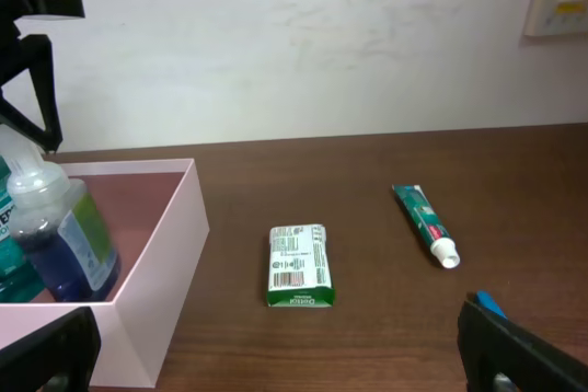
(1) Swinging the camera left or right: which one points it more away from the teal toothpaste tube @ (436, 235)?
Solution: left
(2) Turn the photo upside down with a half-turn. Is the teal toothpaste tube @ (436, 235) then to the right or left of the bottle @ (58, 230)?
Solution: left
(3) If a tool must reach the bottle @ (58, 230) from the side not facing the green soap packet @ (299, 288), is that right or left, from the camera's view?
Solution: left
